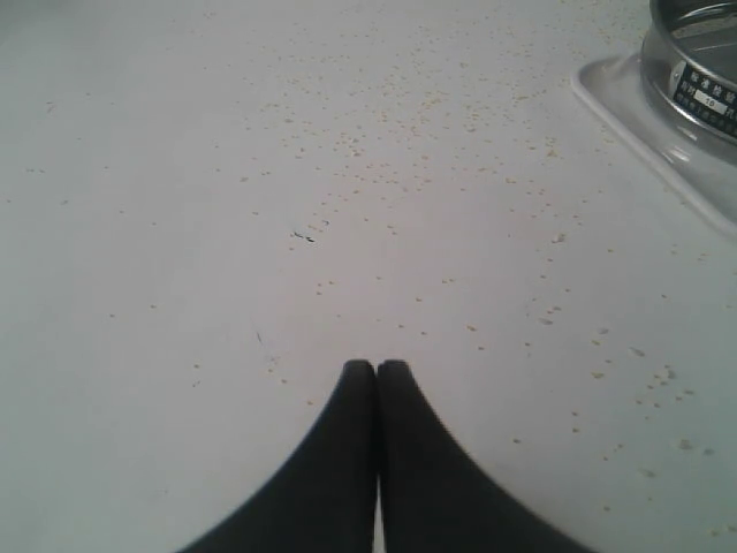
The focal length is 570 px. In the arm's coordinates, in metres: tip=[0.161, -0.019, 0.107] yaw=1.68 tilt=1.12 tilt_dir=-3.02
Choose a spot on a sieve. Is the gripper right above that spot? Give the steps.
Sieve: at (697, 69)
Where the gripper would land: below the picture
Error right in the picture ≈ 0.181 m
Error up in the picture ≈ 0.232 m
Picture right, in the arm's axes = (cos(yaw), sin(yaw)) = (cos(1.68), sin(1.68)) = (-0.109, 0.994)
Picture up, in the arm's axes = (-sin(yaw), cos(yaw)) = (-0.994, -0.109)
Move = error right × picture right + error up × picture up = 0.181 × (-0.109, 0.994) + 0.232 × (-0.994, -0.109) = (-0.250, 0.155) m
Target = tip + move = (0.161, -0.019) + (-0.250, 0.155) = (-0.089, 0.136) m
Length of the move = √((-0.250)² + 0.155²) = 0.294 m
Lined up (within 0.02 m)? 0.294 ≥ 0.02, so no
